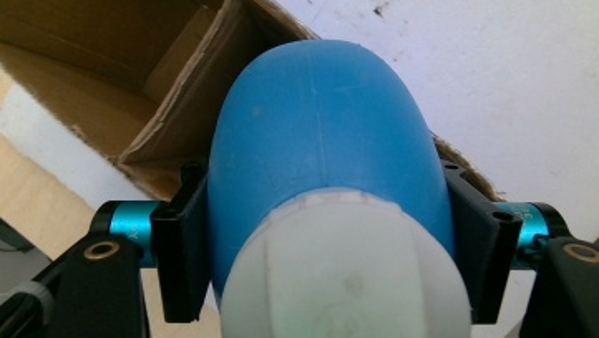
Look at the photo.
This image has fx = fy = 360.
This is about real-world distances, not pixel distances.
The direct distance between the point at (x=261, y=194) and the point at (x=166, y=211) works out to 2.2 centimetres.
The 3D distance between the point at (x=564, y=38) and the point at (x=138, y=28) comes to 32.8 centimetres.
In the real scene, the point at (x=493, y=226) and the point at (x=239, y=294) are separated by 5.5 centimetres, point to point.
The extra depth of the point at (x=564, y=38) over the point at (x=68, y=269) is 22.6 centimetres.
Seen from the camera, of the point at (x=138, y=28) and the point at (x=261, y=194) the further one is the point at (x=138, y=28).
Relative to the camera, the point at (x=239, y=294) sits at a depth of 5.9 centimetres.
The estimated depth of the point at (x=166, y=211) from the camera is 7.9 centimetres.
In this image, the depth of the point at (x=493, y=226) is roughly 7.7 centimetres.
